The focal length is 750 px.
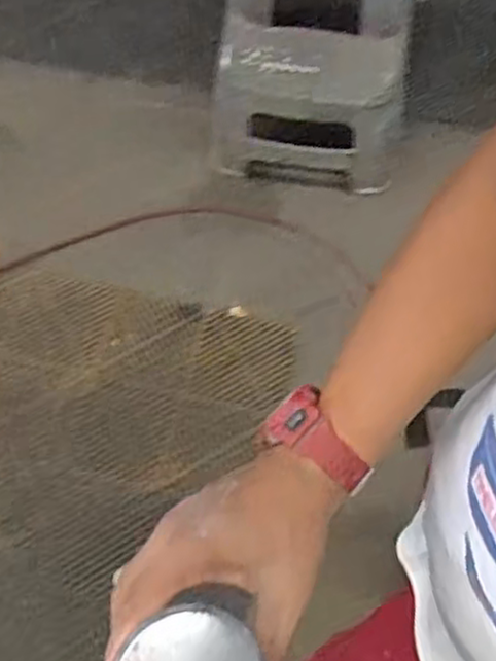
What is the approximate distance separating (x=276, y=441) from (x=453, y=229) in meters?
0.177

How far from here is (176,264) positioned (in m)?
1.620

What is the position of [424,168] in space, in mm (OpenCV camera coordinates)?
(424, -389, 1768)

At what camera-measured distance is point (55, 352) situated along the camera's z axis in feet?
5.179

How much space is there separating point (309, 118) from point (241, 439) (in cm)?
68.9

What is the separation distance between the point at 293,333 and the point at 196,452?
322mm

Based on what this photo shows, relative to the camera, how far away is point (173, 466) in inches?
60.53

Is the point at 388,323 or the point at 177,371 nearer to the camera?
the point at 388,323

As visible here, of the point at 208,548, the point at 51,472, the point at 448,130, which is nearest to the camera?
the point at 208,548

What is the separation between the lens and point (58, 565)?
4.757 feet

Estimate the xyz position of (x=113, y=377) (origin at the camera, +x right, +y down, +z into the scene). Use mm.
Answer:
(-275, 95, 1567)

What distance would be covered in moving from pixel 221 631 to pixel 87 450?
46.01 inches

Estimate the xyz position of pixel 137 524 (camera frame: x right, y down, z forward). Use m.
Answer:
(-0.213, 0.373, 1.493)

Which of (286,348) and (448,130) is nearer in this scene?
(286,348)

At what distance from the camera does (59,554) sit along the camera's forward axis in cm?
145.7

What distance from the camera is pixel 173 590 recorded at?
0.450 metres

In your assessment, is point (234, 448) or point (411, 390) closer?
point (411, 390)

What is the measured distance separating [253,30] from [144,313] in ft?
2.091

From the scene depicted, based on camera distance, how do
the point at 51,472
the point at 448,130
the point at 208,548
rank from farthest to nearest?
the point at 448,130 > the point at 51,472 > the point at 208,548

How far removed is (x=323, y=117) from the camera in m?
1.570

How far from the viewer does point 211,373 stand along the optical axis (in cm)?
158.0

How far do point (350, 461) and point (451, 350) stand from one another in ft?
0.310

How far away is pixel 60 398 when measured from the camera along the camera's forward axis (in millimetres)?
1540
